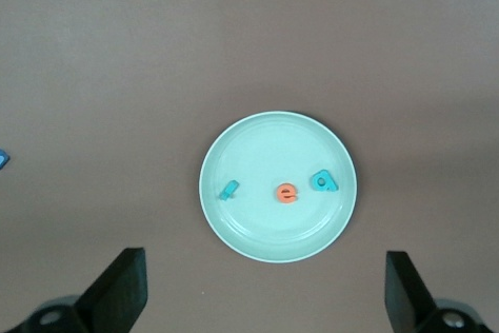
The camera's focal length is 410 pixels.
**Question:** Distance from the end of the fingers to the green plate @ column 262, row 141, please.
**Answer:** Something like 14.3 in.

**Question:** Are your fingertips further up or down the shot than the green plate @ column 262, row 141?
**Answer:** The fingertips are further down in the shot.

